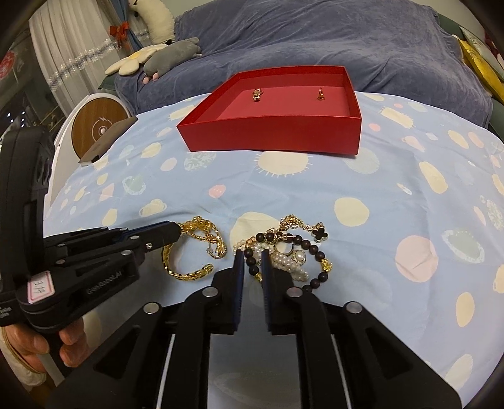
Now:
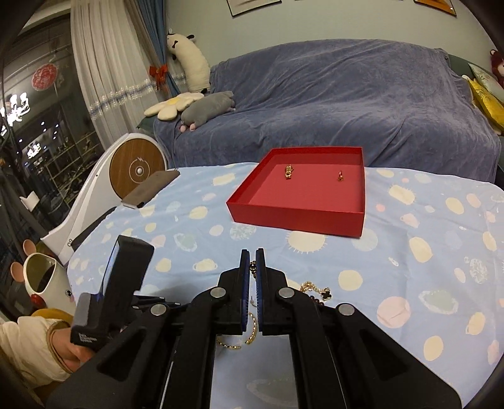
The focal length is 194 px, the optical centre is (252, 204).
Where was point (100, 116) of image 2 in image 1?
[61, 86]
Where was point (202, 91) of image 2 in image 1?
[167, 42]
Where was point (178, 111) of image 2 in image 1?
[140, 63]
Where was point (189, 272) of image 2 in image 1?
[135, 220]
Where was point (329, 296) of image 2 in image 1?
[324, 235]
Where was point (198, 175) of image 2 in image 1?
[155, 115]
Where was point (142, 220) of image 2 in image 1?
[96, 174]
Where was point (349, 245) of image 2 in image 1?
[343, 166]
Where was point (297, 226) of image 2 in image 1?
[269, 144]
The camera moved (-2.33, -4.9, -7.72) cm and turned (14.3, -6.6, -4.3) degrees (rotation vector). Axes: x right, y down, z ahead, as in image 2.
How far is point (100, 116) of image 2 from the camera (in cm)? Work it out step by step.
In image 1: (61, 86)
Lens distortion: too large to triangulate
Estimated depth ≈ 105.8 cm
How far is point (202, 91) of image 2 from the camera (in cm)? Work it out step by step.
In image 1: (167, 42)
Lens distortion: too large to triangulate
Estimated depth ≈ 165.1 cm
